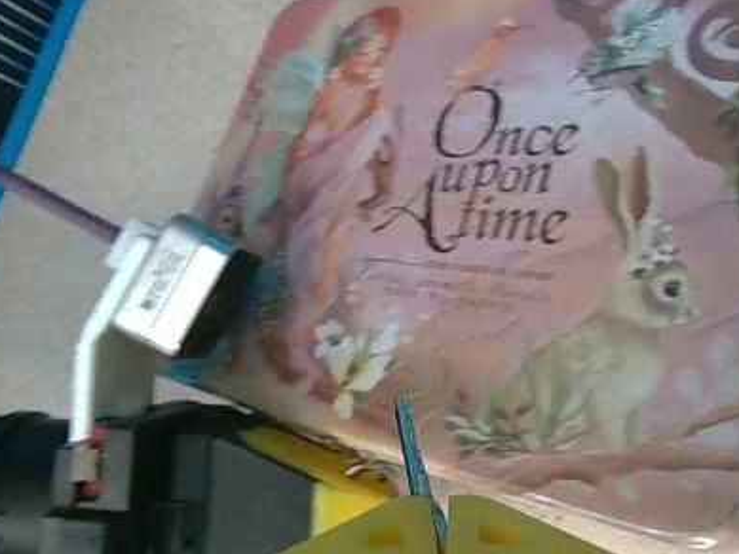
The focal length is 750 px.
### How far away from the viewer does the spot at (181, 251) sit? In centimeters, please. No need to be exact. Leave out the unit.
23

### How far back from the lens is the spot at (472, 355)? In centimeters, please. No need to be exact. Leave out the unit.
22

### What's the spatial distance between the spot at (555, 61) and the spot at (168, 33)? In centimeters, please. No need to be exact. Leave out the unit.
47

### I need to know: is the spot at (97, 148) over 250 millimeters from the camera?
yes

